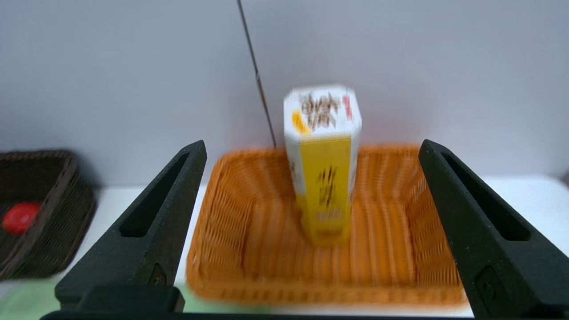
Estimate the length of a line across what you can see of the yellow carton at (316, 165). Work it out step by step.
Actual size: about 5.7 cm
Opposite edges: (290, 167), (356, 164)
Size in pixels = sqrt((356 - 290)^2 + (167 - 164)^2) = 66 px
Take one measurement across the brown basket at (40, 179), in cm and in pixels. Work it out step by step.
Actual size: about 18.0 cm
Opposite edges: (47, 151), (47, 276)
Size in pixels = 276 - 151 = 125 px
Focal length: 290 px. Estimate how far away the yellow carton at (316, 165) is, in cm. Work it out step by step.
Depth = focal length * actual size / size in pixels = 290 * 5.7 / 66 = 25.0 cm
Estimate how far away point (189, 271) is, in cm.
30.6
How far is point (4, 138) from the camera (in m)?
0.431
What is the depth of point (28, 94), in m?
0.360
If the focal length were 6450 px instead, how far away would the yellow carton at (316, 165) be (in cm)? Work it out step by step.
Depth = focal length * actual size / size in pixels = 6450 * 5.7 / 66 = 557.0 cm
